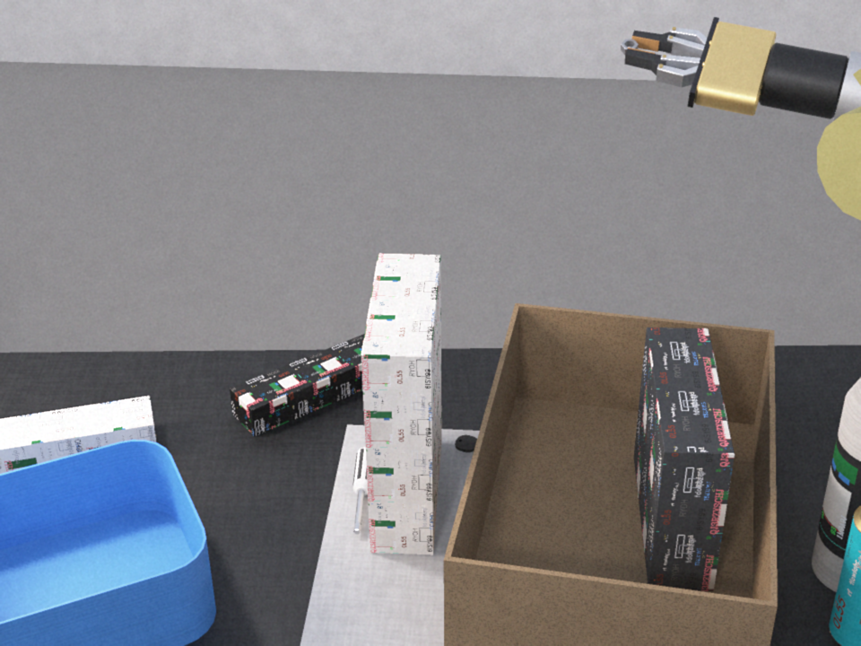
Query: Say the depth of the box near <682, 458>.
Result: approx. 1.12 meters
Query: Depth reading at the key near <465, 443>?
Result: approx. 1.37 meters
Query: Is the point at <626, 473> in front of the point at <294, 4>, as seen from the camera? Answer yes or no.
Result: yes
Query: Measure the point at <67, 503> to the point at <485, 492>, straight line.
Result: approx. 0.39 meters
Query: What's the z-distance of the point at <439, 264> from the camera?
Result: approx. 1.24 meters
Query: Estimate the camera's range to the point at <304, 624>.
Result: approx. 1.18 meters
Query: Please tell me the depth of the point at <67, 503> as seen from the camera.
Result: approx. 1.26 meters
Query: How much distance separates the camera from the point at <485, 492>?
Result: approx. 1.26 meters
